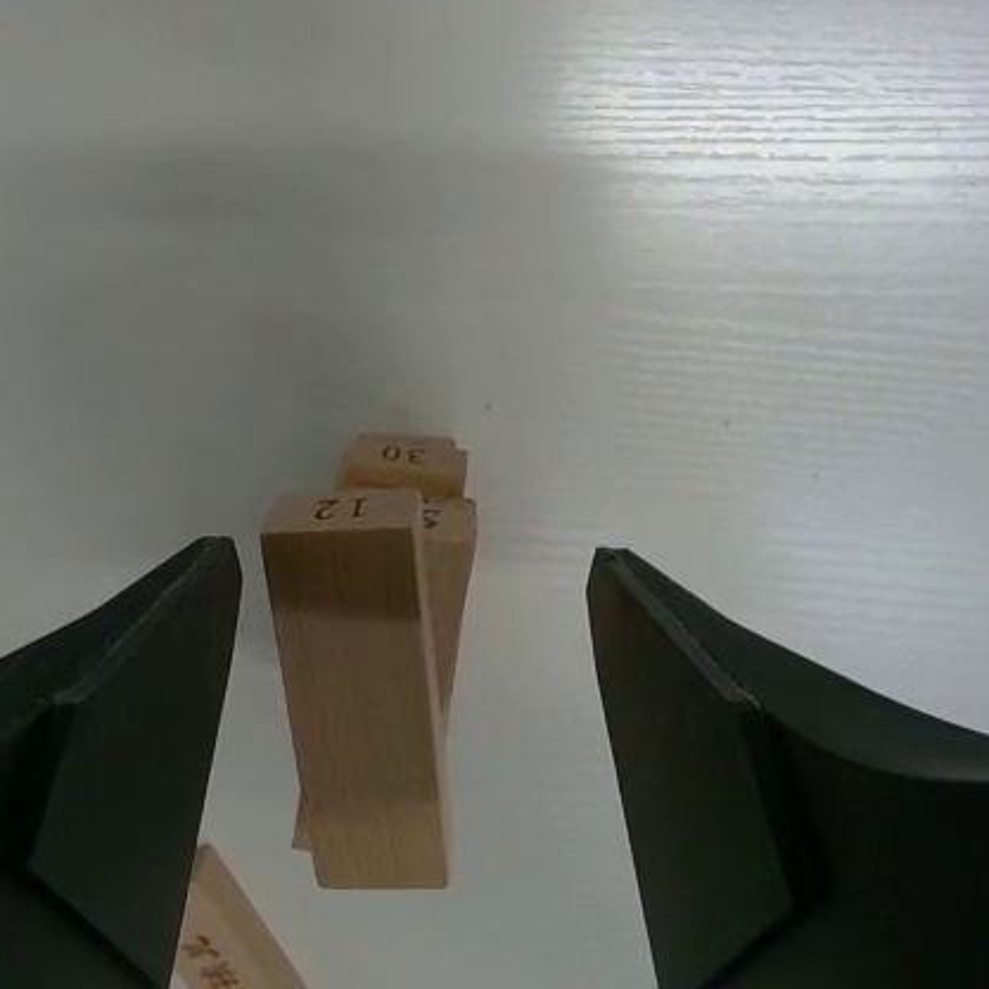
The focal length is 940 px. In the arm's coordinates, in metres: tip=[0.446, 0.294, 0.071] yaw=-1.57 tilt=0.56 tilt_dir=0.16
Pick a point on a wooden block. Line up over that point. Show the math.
Wooden block: at (345, 556)
Going straight down, the gripper lands at: (405, 566)
Error right in the picture ≈ -0.010 m
Error up in the picture ≈ 0.002 m
Picture right, in the arm's axes = (cos(yaw), sin(yaw)) = (cos(-1.57), sin(-1.57)) = (0.001, -1.000)
Picture up, in the arm's axes = (-sin(yaw), cos(yaw)) = (1.000, 0.001)
Move = error right × picture right + error up × picture up = -0.010 × (0.001, -1.000) + 0.002 × (1.000, 0.001) = (0.002, 0.010) m
New position = tip + move = (0.446, 0.294) + (0.002, 0.010) = (0.448, 0.304) m
Distance to move = √(0.002² + 0.010²) = 0.010 m
Lined up to begin with (within 0.02 m)? 0.010 < 0.02, so yes
